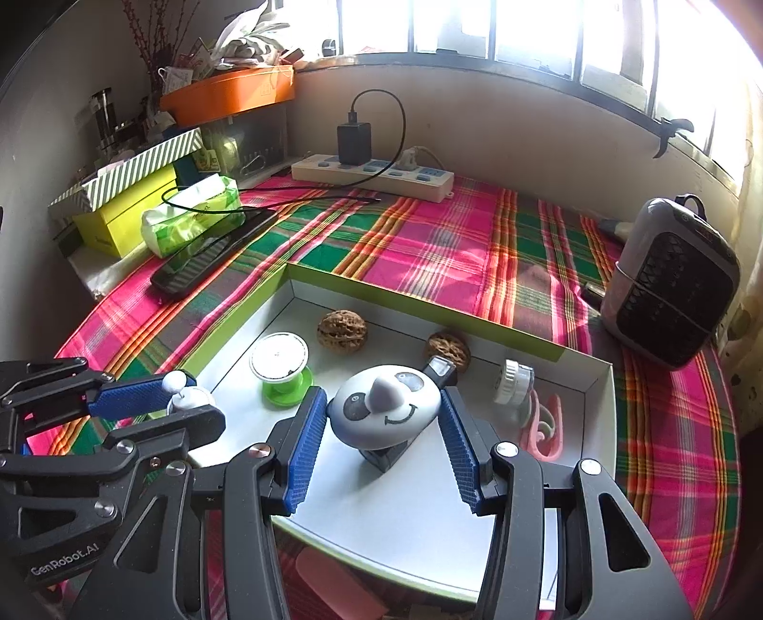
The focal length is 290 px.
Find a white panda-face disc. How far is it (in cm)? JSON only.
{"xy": [382, 405], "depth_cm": 10.2}
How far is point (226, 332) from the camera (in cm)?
17.0
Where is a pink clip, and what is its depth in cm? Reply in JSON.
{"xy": [541, 440], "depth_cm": 13.3}
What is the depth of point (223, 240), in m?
0.287
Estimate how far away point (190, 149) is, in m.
0.333
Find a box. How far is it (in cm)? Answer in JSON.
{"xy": [401, 524], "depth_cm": 12.1}
